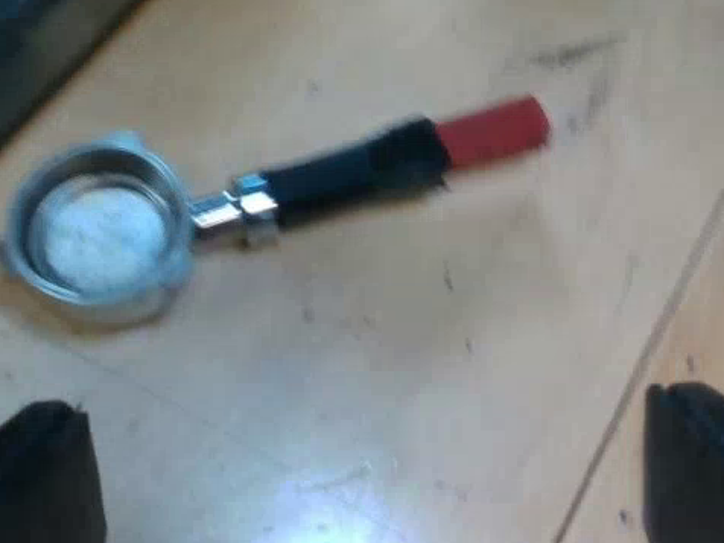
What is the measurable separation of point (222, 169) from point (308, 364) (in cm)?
8.6

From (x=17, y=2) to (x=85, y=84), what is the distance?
0.181ft

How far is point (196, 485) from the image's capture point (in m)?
0.309

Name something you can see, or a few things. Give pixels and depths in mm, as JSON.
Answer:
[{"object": "metal holder", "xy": [101, 233], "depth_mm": 319}, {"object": "wooden table", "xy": [457, 376], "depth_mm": 343}]

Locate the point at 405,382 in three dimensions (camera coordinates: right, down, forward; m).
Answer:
(0.016, 0.041, 0.339)

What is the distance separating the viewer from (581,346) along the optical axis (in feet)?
1.175

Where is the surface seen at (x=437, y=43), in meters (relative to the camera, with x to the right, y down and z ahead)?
(0.033, -0.101, 0.407)

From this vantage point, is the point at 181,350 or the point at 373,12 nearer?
the point at 181,350

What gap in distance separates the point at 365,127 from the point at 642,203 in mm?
121

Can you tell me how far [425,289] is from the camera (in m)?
0.356

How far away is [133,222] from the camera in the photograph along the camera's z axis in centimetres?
32.2

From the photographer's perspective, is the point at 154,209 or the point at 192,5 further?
the point at 192,5

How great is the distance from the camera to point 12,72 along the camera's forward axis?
0.320 metres

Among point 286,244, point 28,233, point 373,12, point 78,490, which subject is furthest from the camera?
point 373,12

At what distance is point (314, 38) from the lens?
39.6 centimetres

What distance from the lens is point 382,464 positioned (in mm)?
324

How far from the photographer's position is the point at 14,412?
1.011 feet
